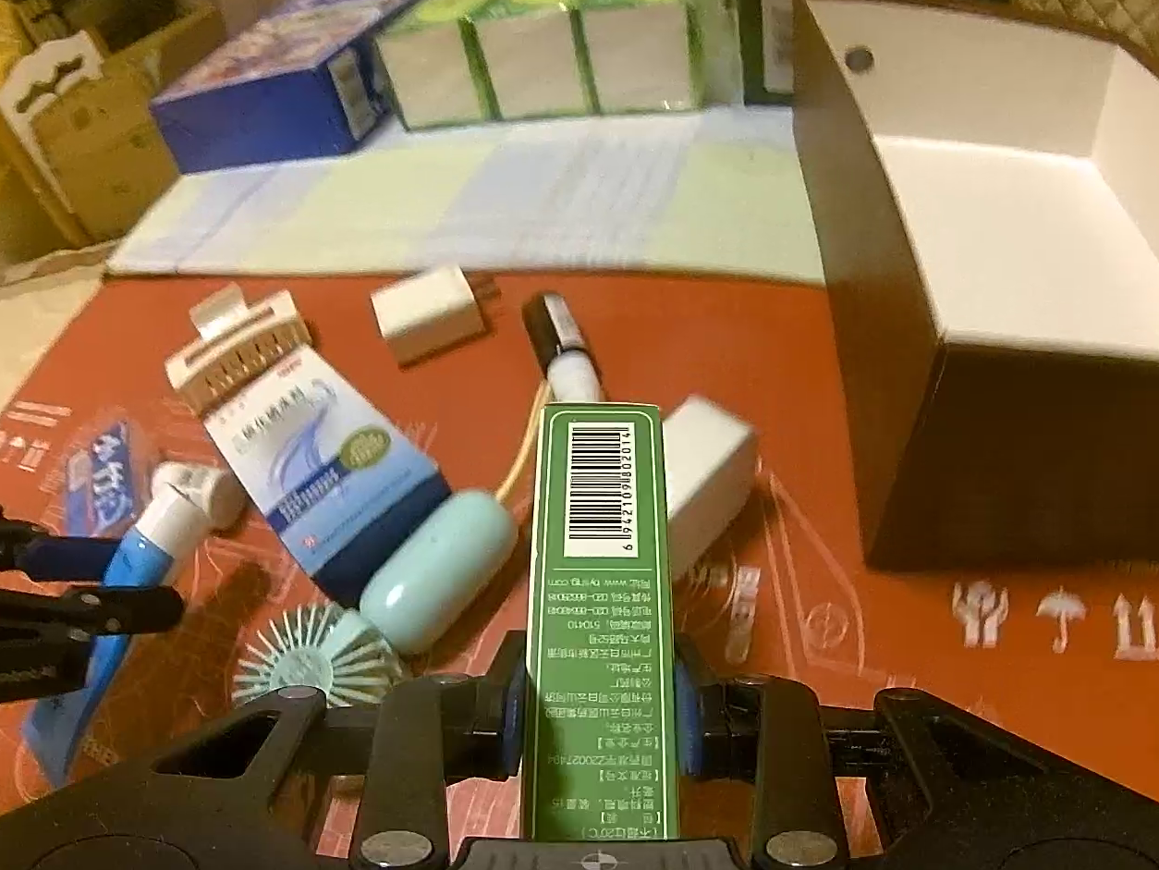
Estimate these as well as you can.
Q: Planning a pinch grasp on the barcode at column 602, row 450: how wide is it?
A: About 1.4 centimetres across.
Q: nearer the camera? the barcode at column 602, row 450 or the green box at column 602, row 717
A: It looks like the green box is nearer.
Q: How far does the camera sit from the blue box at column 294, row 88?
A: That's 45.6 centimetres.
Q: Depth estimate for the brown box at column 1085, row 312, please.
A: 30.3 centimetres from the camera.
